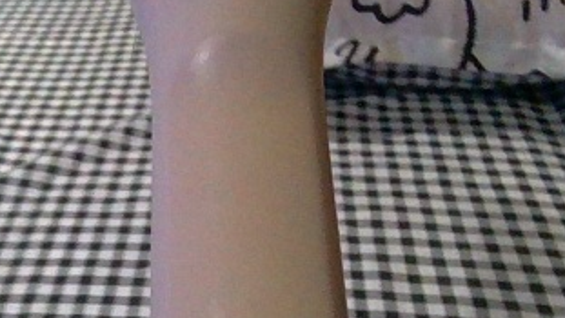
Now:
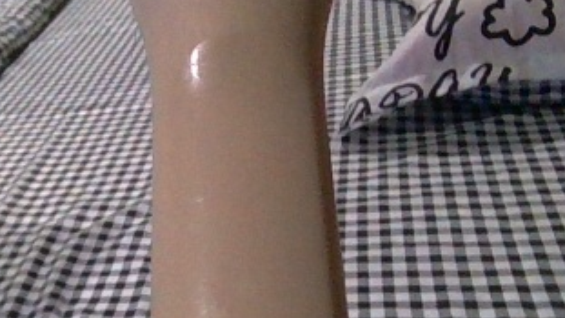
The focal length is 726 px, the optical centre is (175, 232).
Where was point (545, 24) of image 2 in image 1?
[419, 3]
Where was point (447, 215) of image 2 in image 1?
hidden
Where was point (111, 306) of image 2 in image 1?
out of view
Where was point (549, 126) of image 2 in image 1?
[412, 114]
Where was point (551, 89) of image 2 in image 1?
[418, 75]
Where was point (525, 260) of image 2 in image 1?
[369, 279]
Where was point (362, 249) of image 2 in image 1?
hidden
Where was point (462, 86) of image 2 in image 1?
[325, 63]
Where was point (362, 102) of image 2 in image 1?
hidden
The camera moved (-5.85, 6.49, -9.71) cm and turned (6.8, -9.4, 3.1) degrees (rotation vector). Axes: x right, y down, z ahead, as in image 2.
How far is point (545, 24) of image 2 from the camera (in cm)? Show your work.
In image 1: (419, 3)
Lens distortion: small
With the camera's turn undone = (419, 3) rotated by (-6.8, 9.4, -3.1) degrees = (539, 66)
Parallax in y = 66 - 24 = 42 px
Pixels from centre = 66 - 232 = -166 px
Depth = (focal length * move down - pixels from centre * move ahead) / parallax = (726 * 6.49 - (-166) * (-9.71)) / 42 = (4711.74 - 1611.86) / 42 = 3099.88 / 42 = 73.8 cm
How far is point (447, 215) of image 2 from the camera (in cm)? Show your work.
In image 1: hidden, so can't triangulate
Depth ≈ 69.1 cm
